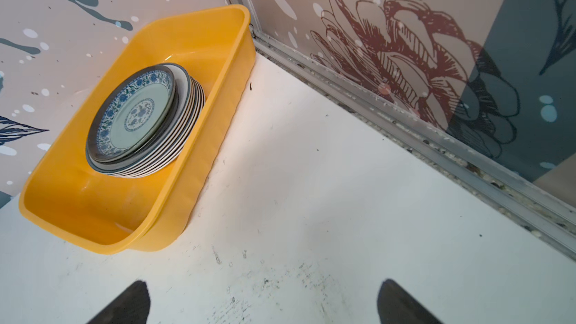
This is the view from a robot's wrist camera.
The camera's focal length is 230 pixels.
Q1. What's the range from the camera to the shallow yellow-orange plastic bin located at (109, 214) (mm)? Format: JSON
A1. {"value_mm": 331}

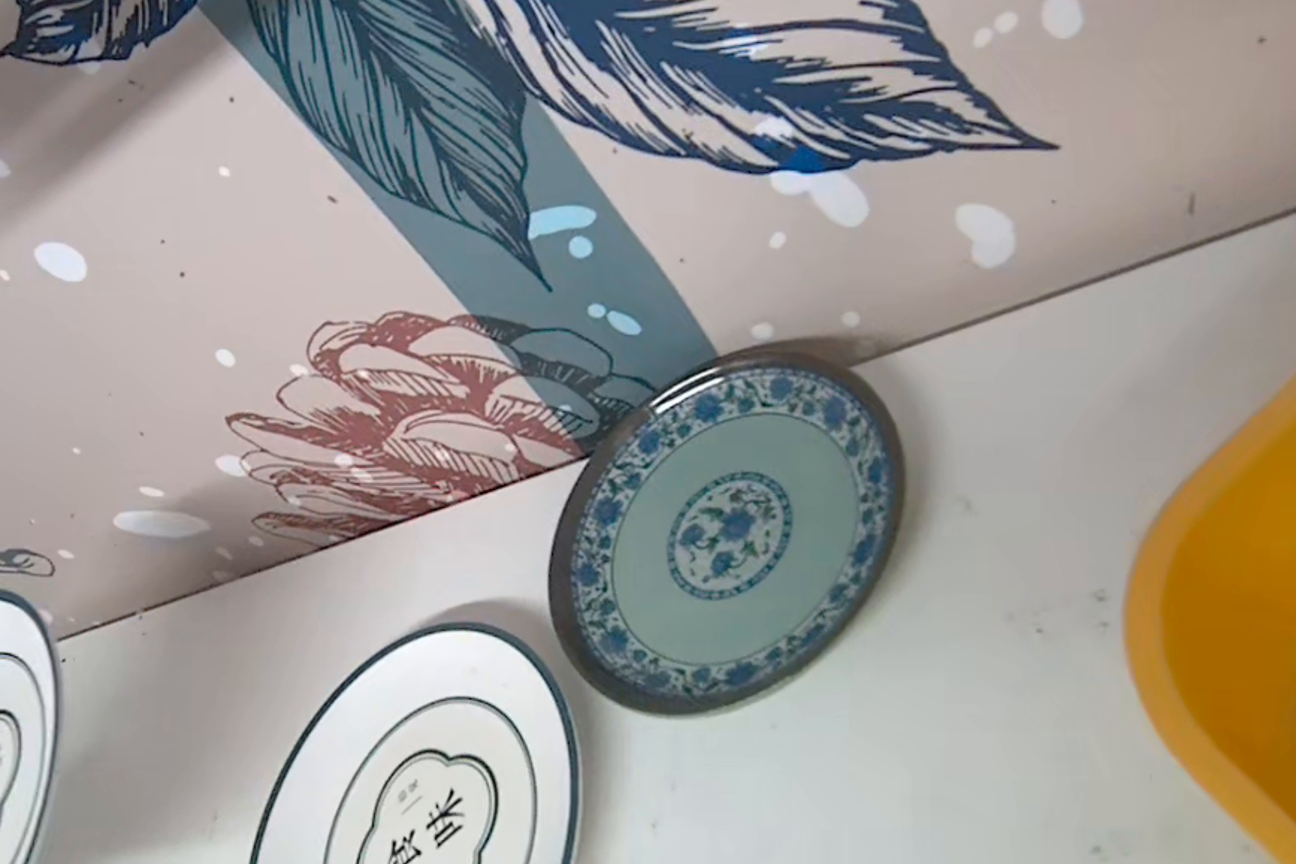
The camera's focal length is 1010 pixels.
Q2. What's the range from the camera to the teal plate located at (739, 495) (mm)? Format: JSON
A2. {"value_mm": 408}

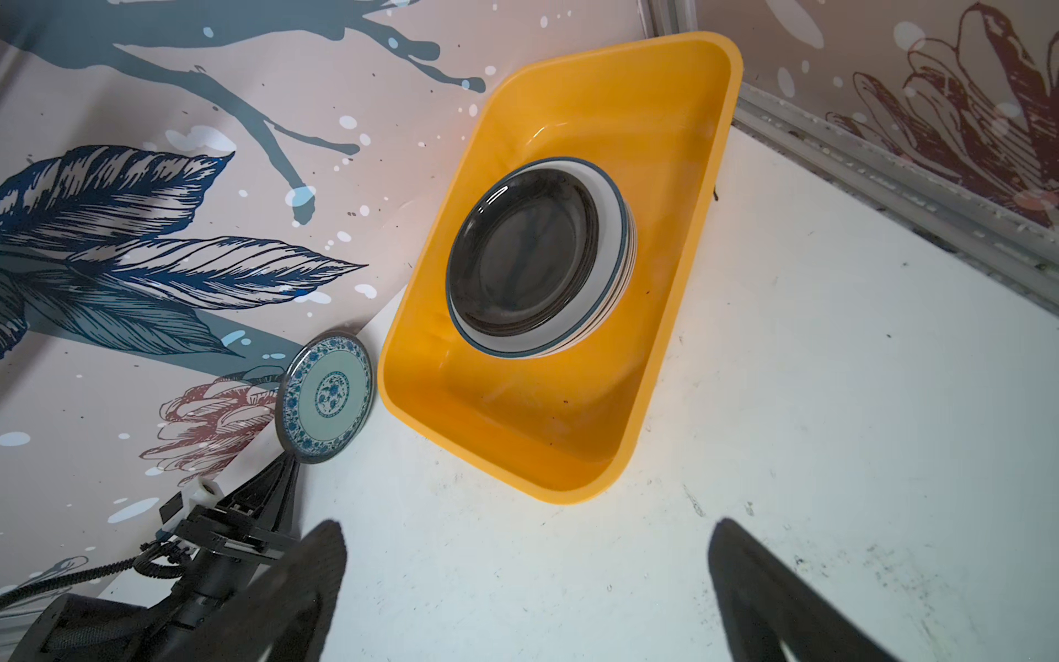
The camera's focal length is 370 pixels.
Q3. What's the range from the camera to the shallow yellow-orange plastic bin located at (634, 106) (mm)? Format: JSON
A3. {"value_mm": 364}

